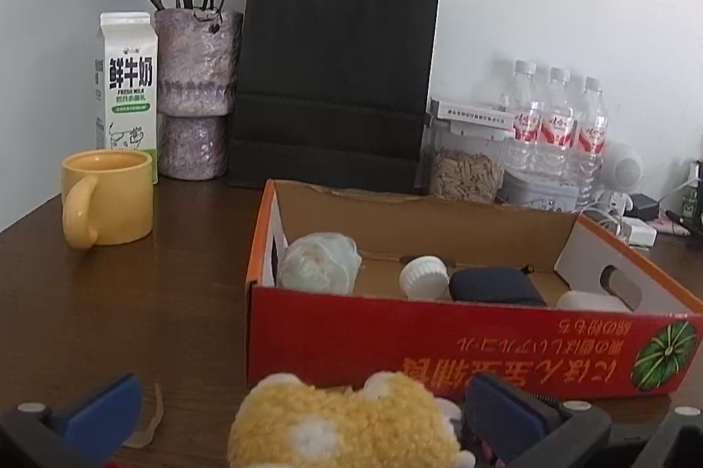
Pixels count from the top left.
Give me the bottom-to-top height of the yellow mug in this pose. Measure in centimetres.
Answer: 7.5 cm.
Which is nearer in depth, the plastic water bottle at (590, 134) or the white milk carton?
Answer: The white milk carton.
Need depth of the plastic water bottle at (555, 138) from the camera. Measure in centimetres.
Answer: 69.9 cm.
